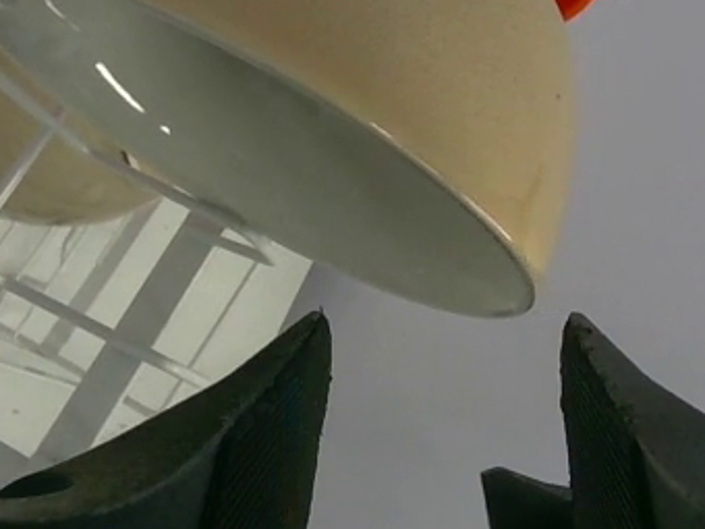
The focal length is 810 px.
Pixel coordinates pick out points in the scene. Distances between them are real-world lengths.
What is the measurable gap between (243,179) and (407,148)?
3.98 inches

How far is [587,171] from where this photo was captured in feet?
2.956

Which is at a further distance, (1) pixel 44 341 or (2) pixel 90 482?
(1) pixel 44 341

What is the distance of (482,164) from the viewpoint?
4.51 inches

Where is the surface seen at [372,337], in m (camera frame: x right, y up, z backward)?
(0.025, -0.083, -0.943)

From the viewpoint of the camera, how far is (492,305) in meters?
0.166

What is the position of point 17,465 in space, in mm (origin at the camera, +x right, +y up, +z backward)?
(-90, -55, -239)

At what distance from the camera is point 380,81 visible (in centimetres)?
10.7

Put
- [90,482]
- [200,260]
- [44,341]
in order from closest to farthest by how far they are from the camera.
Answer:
[90,482] → [200,260] → [44,341]

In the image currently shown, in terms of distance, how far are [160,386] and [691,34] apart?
0.688 metres

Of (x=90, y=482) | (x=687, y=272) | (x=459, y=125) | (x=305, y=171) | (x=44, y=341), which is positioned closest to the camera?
(x=90, y=482)

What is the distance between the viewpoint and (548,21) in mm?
131

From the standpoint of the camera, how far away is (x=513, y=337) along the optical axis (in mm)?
893

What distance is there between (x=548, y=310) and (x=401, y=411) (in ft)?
0.659

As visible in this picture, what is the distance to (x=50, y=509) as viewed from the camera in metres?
0.067

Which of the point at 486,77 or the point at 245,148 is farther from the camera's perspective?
the point at 245,148

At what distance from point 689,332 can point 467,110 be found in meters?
0.797

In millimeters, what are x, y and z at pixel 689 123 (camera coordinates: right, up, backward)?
(382, 161, -870)

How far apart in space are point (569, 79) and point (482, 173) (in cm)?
3.5

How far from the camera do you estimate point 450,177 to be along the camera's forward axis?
111 millimetres

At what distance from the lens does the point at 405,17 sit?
4.38 inches

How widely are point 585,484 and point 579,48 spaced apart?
897 millimetres

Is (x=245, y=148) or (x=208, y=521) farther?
(x=245, y=148)
